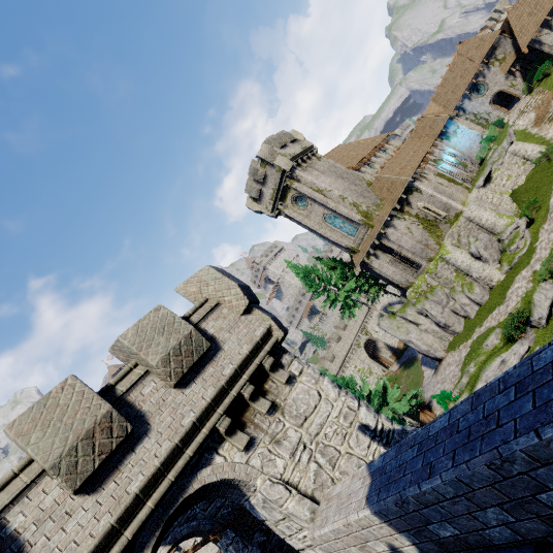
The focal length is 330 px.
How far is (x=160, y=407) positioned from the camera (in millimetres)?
7925

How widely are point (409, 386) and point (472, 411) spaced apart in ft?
151

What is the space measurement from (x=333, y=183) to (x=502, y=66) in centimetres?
2462

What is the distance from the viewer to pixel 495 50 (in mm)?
34555

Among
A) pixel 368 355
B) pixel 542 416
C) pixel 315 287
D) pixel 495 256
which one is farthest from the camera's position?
pixel 368 355

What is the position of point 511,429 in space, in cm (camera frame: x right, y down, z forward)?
(216, 140, 302)

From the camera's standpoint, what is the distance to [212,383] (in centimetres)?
854

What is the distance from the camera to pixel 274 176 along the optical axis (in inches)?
1327

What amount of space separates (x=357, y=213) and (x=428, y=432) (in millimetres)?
29256

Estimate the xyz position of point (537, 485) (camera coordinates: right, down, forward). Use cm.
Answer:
(235, 187, 298)

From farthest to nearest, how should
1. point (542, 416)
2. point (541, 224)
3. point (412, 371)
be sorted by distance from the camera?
point (412, 371) > point (541, 224) > point (542, 416)

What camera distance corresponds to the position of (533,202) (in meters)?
25.5

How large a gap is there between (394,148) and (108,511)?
1833 inches

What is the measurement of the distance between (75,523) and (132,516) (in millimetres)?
924

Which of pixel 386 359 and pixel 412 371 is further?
pixel 386 359

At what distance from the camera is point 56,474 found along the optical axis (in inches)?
251

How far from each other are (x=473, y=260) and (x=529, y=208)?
599 centimetres

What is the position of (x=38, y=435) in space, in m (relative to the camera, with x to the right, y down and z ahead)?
(-4.45, 2.96, 6.63)

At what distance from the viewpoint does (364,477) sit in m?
5.96

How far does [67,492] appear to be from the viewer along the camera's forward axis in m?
6.61

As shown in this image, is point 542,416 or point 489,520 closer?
point 542,416

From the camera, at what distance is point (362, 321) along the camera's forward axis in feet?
199

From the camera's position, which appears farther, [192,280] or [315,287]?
[315,287]
